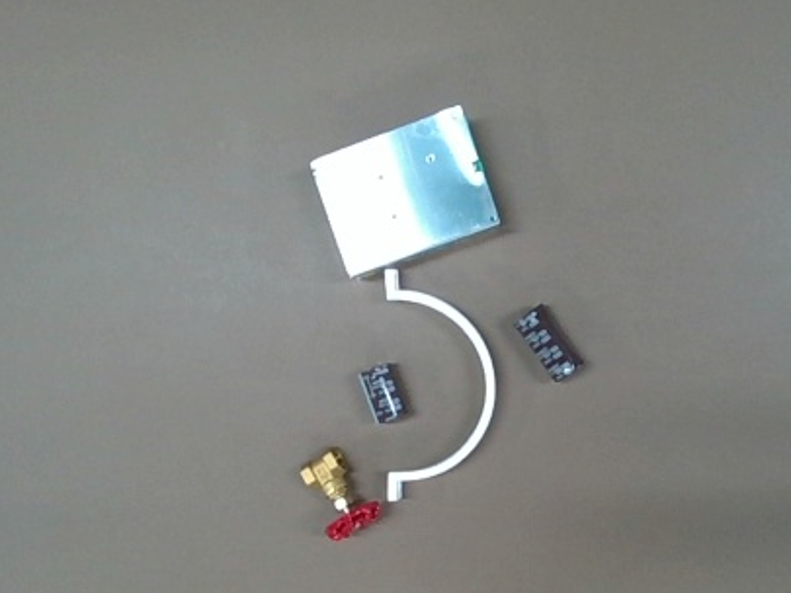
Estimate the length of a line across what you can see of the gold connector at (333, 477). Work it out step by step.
Real size ≈ 4.1 cm
Endpoints: (317, 461), (350, 494)
Size in pixels = √((350 − 317)² + (494 − 461)²) = 47 px
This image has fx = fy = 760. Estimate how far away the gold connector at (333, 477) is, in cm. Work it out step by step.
Depth = focal length × real size / size in pixels = 760 × 4.1 / 47 = 66.3 cm
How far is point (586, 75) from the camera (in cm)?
61.9
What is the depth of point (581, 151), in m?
0.626
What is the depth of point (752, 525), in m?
0.648
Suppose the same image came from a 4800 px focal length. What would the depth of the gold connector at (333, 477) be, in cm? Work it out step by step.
Depth = focal length × real size / size in pixels = 4800 × 4.1 / 47 = 418.7 cm
